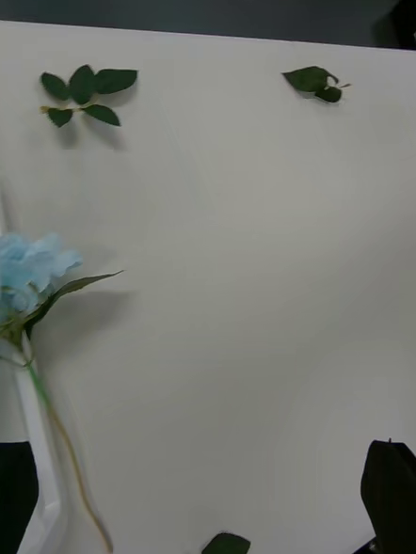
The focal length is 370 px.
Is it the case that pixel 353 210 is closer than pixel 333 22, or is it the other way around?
pixel 353 210

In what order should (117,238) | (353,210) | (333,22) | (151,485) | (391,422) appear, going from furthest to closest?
(333,22) > (353,210) > (391,422) > (117,238) > (151,485)

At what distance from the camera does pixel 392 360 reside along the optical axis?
540 millimetres

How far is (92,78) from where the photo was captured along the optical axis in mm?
449

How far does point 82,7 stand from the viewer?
135.0 centimetres

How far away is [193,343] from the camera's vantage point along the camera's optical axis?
430mm

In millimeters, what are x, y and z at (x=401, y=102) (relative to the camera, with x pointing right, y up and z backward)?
(368, 333, -697)

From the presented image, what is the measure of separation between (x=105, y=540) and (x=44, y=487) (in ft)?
0.311

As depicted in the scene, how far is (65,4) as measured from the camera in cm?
132.6

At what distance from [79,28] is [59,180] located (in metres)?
0.221

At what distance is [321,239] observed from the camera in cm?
54.2

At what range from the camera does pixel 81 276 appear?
0.398 meters

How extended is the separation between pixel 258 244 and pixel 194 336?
0.155m

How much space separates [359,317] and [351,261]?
8.5cm

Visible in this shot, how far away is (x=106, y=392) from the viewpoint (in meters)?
0.382

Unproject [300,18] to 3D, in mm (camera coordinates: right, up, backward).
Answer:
(459, 1286, -1794)

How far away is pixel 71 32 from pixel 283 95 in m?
0.321

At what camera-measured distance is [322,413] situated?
0.475m

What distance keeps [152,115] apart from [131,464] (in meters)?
0.418

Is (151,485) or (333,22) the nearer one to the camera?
(151,485)

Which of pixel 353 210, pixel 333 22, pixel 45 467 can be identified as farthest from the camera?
pixel 333 22

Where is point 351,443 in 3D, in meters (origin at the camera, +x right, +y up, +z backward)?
(0.186, -0.216, -0.482)

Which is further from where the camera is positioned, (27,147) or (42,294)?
(27,147)
